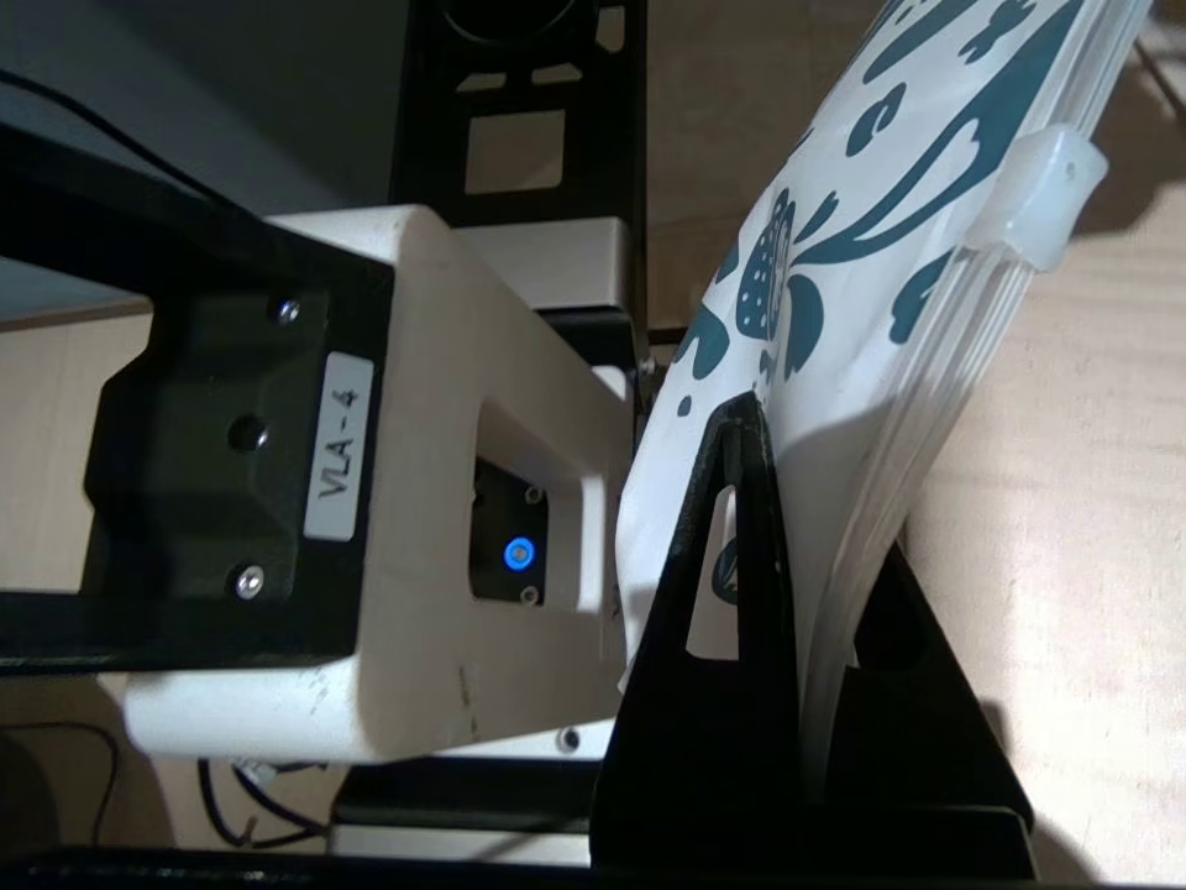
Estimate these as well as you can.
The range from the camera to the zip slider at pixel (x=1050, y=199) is 6.8 centimetres.
